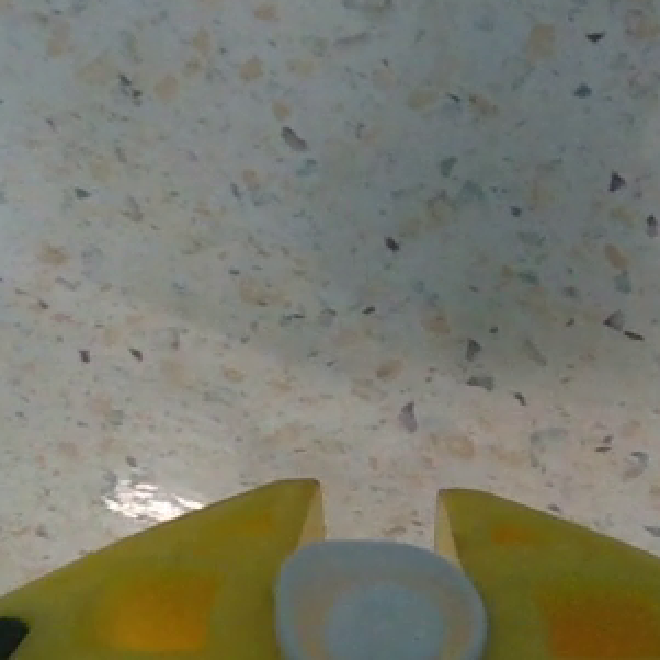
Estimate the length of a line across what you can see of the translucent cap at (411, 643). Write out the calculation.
True size ≈ 1.5 cm
Endpoints: (279, 643), (483, 643)
Apparent size = 483 - 279 = 204 px
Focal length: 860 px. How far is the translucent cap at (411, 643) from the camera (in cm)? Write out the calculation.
Depth = focal length × true size / apparent size = 860 × 1.5 / 204 = 6.3 cm
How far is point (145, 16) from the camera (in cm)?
10.0
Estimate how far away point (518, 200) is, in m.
0.101
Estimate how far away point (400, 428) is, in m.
0.110
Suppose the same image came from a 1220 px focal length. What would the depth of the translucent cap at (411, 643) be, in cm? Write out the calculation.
Depth = focal length × true size / apparent size = 1220 × 1.5 / 204 = 9.0 cm
